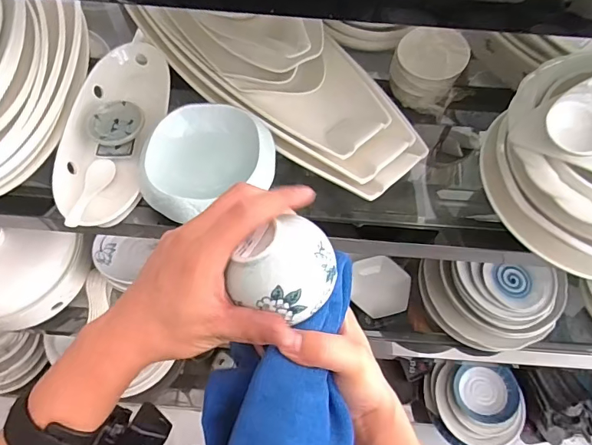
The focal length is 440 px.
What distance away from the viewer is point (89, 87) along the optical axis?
0.70 meters

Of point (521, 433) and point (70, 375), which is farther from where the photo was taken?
point (521, 433)

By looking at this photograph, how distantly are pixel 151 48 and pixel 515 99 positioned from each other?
0.59 metres

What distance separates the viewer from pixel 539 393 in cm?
126.1

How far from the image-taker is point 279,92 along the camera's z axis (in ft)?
2.26

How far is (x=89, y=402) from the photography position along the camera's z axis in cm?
29.2

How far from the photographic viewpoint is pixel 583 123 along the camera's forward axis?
0.52 meters

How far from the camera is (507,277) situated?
2.861 ft

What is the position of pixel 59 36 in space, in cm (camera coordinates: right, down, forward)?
(-36.4, -28.6, 67.4)

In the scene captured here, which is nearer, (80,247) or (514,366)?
(80,247)

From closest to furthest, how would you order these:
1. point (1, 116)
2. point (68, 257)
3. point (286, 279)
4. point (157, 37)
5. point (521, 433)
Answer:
point (286, 279)
point (1, 116)
point (157, 37)
point (68, 257)
point (521, 433)

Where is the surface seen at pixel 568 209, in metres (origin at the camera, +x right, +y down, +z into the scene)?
(0.338, -0.016, 0.542)

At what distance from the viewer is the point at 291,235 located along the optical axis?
28.9 cm

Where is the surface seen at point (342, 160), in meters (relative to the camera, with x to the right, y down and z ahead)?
(0.068, -0.091, 0.642)

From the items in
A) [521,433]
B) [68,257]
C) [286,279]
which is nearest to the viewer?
[286,279]

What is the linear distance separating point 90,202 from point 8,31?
25.1cm

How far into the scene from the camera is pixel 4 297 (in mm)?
842

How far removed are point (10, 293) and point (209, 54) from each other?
0.59 m

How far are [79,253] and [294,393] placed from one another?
721 mm

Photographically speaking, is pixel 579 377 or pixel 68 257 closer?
pixel 68 257

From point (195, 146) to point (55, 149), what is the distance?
8.62 inches

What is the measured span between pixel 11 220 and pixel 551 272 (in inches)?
41.76

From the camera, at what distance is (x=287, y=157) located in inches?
26.56
